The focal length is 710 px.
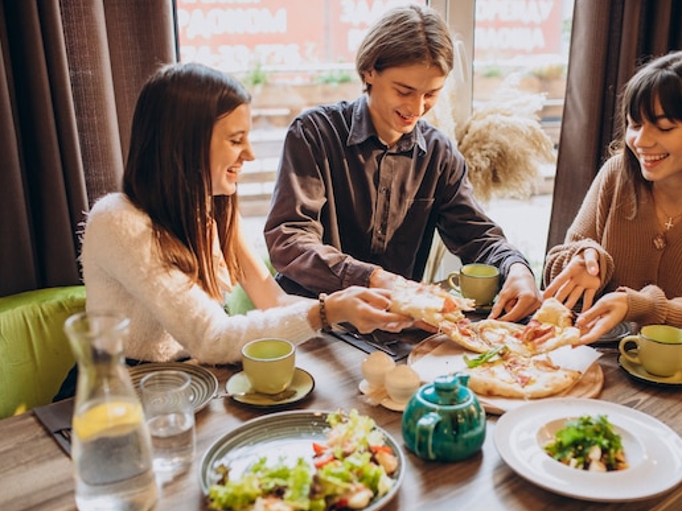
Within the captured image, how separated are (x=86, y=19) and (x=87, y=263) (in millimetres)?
789

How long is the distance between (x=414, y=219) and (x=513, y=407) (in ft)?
3.43

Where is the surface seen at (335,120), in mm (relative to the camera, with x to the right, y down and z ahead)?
(-18, -418, 2215)

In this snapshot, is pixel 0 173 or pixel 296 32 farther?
pixel 296 32

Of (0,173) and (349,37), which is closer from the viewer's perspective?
(0,173)

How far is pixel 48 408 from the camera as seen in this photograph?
4.45 feet

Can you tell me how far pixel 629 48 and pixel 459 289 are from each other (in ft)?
4.43

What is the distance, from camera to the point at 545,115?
3109 mm

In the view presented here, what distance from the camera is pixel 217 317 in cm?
151

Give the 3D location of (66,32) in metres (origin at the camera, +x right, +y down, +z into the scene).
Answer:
(-0.75, -0.61, 1.98)

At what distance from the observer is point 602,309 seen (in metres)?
1.59

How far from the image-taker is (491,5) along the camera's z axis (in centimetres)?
296

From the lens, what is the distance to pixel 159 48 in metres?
2.08

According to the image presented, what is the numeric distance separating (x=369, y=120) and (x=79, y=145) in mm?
849

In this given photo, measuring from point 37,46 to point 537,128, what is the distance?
5.85 feet

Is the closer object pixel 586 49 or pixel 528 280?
pixel 528 280

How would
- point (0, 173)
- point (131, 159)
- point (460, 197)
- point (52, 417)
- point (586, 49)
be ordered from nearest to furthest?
point (52, 417) → point (131, 159) → point (0, 173) → point (460, 197) → point (586, 49)

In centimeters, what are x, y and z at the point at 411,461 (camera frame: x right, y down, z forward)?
(12, 34, 118)

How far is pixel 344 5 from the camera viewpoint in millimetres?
2809

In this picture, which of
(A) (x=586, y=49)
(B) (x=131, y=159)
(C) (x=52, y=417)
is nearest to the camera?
(C) (x=52, y=417)

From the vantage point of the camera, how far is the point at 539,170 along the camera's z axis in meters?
2.88

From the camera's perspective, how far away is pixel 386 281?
5.95 feet

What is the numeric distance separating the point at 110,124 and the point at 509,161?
4.86 ft
